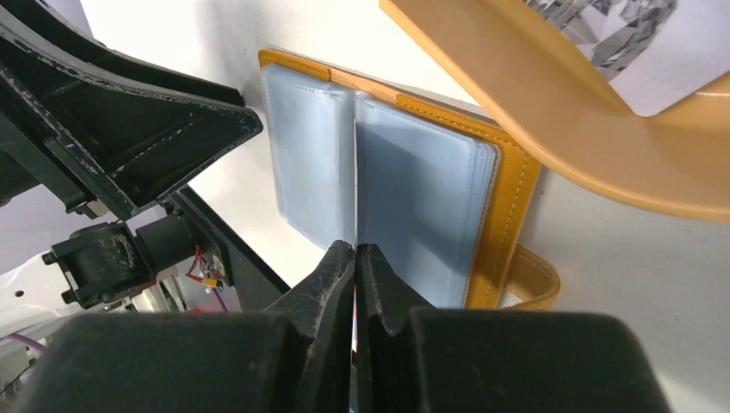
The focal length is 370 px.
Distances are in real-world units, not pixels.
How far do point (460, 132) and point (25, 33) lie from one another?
0.172 m

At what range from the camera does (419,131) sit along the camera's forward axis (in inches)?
5.16

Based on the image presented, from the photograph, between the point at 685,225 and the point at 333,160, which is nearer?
the point at 685,225

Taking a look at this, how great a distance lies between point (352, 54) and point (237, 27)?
101 mm

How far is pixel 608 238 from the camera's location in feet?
0.354

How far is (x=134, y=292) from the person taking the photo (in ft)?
1.435

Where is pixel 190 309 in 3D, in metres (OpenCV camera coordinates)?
(-0.442, 0.269, 0.952)

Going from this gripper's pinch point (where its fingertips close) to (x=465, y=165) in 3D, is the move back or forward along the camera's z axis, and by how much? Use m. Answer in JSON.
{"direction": "back", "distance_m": 0.028}

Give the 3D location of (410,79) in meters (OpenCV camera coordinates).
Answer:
(0.018, -0.047, 0.139)

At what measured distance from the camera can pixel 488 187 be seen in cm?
11.9

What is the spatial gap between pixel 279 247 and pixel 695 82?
277 mm

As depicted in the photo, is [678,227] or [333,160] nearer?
[678,227]

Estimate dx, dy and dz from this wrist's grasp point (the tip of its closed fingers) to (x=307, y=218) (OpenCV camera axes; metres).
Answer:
(-0.029, -0.010, 0.063)

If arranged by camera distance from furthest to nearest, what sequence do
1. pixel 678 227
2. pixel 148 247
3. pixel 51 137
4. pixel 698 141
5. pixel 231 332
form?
1. pixel 148 247
2. pixel 51 137
3. pixel 678 227
4. pixel 698 141
5. pixel 231 332

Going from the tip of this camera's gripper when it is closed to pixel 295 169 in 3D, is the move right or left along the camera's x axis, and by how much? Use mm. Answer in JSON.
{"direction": "left", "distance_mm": 33}

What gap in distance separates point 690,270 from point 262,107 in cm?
21.7

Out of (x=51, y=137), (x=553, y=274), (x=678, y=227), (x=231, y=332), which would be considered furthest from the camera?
(x=51, y=137)

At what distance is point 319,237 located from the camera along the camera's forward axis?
210 millimetres

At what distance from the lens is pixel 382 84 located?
0.476 feet

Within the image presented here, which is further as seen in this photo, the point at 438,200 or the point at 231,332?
the point at 438,200

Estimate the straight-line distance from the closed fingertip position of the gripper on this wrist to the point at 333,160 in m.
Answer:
0.046

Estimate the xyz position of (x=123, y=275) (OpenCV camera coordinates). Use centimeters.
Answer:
(-26.5, 7.9, 40.9)

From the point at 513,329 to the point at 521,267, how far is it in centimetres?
10.7

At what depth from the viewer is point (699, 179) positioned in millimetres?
60

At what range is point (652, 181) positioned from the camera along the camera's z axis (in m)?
0.062

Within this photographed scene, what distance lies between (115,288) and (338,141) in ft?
1.246

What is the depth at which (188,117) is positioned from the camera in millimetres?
191
